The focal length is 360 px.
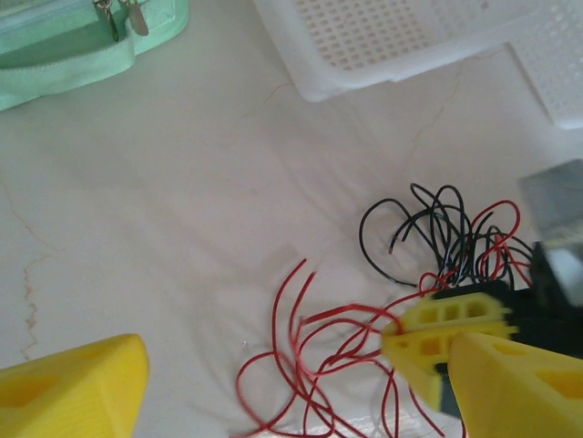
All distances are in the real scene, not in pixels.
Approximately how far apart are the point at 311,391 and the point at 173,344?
12.4 centimetres

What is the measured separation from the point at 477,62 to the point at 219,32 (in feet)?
1.012

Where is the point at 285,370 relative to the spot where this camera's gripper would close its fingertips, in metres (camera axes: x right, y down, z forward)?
(-0.007, 0.096, 0.213)

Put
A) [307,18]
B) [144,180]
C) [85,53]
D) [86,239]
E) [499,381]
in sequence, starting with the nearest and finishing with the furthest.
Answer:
[499,381], [85,53], [86,239], [144,180], [307,18]

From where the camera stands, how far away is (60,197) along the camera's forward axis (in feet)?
0.950

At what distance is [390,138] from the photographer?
38.0cm

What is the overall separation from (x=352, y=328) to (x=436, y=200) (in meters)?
0.160

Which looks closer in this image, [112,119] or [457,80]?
[112,119]

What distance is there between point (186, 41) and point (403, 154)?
24.5cm

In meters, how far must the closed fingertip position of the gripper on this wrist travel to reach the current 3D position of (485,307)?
0.127

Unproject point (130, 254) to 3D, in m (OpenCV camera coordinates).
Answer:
(-0.133, 0.029, 0.295)

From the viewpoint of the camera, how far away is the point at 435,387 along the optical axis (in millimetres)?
164

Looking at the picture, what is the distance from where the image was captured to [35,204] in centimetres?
28.4

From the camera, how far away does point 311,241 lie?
33.6 cm

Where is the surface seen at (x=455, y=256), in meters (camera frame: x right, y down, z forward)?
(0.168, 0.039, 0.367)

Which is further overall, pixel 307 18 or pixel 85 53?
pixel 307 18

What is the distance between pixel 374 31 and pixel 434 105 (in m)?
0.105

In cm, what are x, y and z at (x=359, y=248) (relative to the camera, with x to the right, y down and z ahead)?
(6.5, 2.9, 34.6)

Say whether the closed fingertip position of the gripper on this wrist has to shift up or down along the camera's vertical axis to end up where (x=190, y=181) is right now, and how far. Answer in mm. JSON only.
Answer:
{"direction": "up", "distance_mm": 68}

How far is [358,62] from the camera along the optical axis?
0.380 meters

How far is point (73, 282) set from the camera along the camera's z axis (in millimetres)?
280

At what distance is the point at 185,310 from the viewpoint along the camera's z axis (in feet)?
0.973

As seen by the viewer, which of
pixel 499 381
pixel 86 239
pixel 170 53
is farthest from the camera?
pixel 170 53

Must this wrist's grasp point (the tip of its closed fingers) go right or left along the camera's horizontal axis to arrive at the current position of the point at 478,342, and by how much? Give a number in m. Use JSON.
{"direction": "right", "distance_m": 0.042}

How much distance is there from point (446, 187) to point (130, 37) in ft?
1.083

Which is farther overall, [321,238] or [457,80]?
[457,80]

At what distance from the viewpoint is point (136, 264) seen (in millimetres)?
294
